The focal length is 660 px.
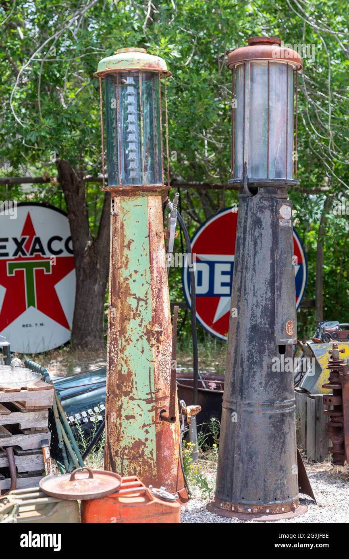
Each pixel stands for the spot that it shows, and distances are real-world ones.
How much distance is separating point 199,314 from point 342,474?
3.77 m

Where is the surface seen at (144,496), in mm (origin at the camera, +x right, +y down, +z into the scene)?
(-144, 1045, 3172)

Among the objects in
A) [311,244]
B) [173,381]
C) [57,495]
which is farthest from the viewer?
[311,244]

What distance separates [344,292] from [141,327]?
645cm

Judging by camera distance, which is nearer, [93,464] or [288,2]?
[93,464]

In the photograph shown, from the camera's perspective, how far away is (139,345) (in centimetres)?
387

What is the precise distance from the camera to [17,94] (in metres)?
6.56

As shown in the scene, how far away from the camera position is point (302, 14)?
696 centimetres

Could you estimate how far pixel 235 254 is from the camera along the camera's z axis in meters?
4.19

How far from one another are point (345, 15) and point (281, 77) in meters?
3.45

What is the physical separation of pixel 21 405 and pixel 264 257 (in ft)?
5.59

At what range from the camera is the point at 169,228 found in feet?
13.3

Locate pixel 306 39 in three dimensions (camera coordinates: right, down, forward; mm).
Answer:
(1388, -2527, 6938)

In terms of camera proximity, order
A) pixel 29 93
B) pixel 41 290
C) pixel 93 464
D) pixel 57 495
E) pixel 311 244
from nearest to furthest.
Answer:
pixel 57 495 → pixel 93 464 → pixel 29 93 → pixel 41 290 → pixel 311 244

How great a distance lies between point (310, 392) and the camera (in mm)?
5500

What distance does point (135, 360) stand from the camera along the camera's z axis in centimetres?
387

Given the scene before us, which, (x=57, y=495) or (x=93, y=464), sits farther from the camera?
(x=93, y=464)

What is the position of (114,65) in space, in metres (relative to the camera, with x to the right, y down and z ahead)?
(-0.36, -1.28, 3.96)

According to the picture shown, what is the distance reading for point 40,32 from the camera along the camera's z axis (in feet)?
23.0

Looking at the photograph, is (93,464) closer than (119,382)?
No

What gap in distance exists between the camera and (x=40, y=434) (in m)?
3.95

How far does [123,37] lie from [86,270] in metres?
3.37

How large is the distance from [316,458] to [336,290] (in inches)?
185
